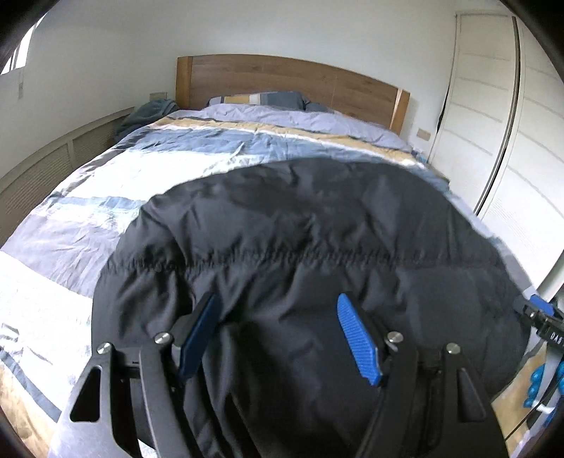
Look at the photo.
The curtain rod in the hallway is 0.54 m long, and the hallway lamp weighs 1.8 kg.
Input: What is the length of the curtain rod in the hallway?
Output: 0.54 m
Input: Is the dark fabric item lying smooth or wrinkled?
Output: wrinkled
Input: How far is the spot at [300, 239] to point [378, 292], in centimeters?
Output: About 7.2 centimeters
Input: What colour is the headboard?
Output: brown
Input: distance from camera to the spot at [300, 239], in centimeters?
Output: About 16.5 centimeters
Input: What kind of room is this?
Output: a bedroom
